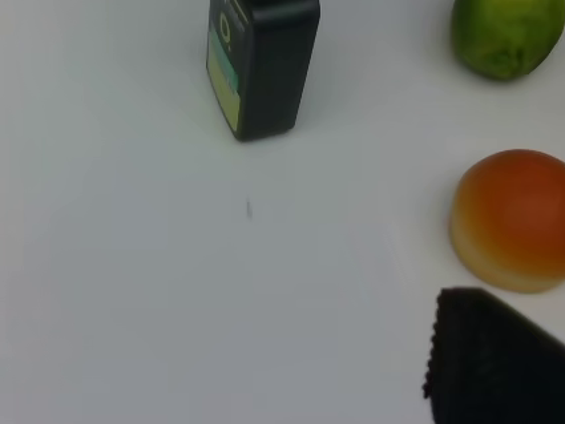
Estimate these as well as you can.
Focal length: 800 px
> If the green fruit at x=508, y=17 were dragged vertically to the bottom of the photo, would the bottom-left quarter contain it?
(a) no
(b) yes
(a)
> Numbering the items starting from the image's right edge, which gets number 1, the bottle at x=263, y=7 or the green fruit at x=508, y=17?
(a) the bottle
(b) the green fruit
(b)
